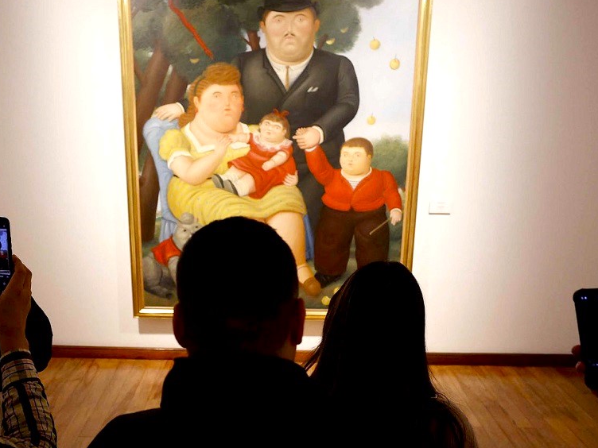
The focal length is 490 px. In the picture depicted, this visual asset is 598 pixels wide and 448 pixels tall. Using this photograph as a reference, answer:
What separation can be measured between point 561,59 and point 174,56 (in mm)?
2107

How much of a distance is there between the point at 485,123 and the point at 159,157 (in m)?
1.86

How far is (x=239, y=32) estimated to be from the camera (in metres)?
2.73

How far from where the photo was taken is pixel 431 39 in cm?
285

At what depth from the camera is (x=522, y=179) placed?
10.1 ft

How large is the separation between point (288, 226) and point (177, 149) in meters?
0.79

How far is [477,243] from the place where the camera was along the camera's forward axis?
3.14m

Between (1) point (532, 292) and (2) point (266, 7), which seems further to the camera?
(1) point (532, 292)

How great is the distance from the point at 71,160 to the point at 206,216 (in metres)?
0.87

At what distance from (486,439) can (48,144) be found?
288cm

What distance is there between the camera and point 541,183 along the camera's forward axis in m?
3.09

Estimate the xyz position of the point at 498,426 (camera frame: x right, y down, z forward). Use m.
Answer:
(1.03, 1.07, 2.69)

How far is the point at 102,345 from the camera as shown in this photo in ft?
10.2

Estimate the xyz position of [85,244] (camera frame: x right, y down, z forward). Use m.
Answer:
(-1.33, 0.13, 2.94)

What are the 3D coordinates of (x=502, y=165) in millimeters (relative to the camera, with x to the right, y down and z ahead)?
(1146, -326, 3041)

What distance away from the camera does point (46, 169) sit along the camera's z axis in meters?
2.81

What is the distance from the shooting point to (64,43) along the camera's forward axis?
8.80 feet

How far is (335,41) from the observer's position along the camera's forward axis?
2779 millimetres

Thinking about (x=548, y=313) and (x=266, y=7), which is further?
(x=548, y=313)

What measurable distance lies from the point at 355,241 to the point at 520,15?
148cm
